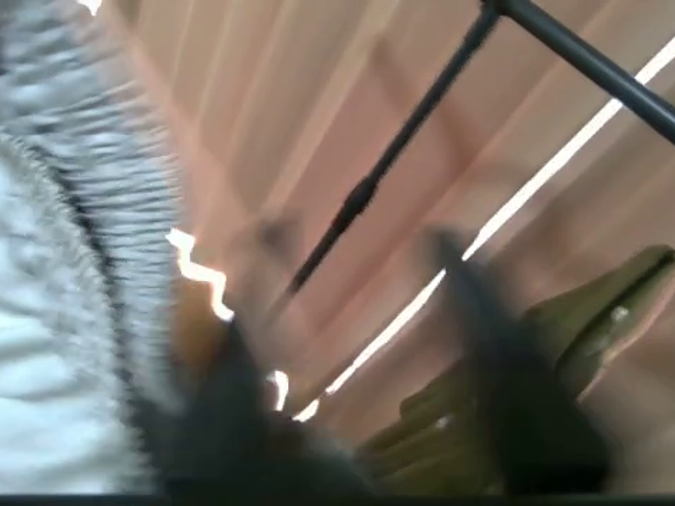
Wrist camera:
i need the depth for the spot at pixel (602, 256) ~65.8 centimetres
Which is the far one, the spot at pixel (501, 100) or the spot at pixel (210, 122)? the spot at pixel (210, 122)
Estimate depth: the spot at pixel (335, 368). ~106.8 centimetres
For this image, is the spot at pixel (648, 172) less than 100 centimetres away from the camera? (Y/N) Y
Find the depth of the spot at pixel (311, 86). ~85.8 centimetres
